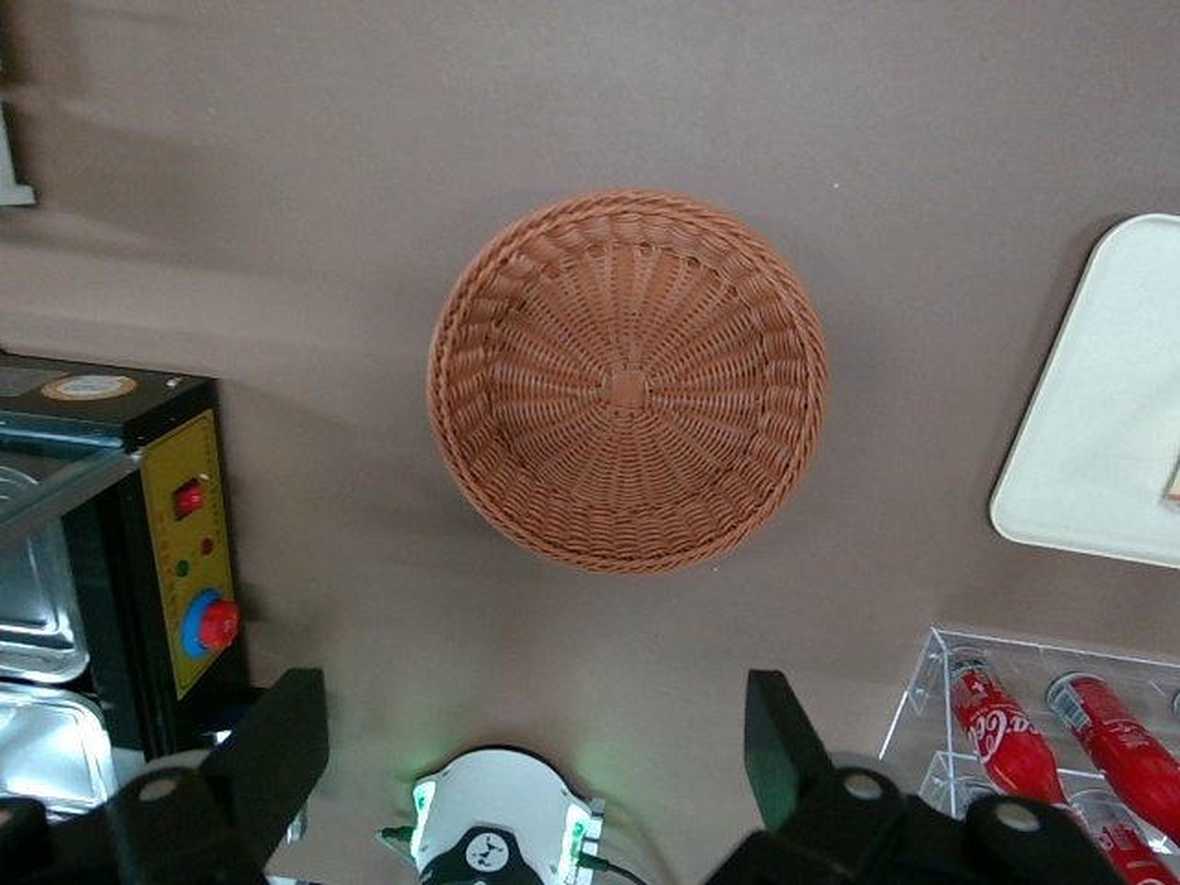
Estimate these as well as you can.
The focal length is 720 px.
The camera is 55.7 cm above the work surface.
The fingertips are 42.6 cm off the work surface.
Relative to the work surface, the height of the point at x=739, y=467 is 1.7 cm.
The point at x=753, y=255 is 4.5 cm above the work surface.
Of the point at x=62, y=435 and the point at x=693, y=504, the point at x=62, y=435 is higher.
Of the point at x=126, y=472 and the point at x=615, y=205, the point at x=126, y=472 is higher.
